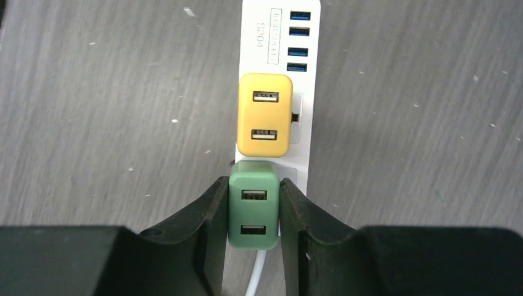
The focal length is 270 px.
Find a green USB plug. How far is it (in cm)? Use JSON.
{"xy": [253, 180], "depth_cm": 12.5}
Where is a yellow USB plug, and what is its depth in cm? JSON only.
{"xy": [266, 89], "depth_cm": 12.4}
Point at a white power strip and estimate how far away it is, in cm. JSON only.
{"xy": [273, 18], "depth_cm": 16.1}
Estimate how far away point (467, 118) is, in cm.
21.6
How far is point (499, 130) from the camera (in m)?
0.220
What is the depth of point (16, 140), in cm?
19.0
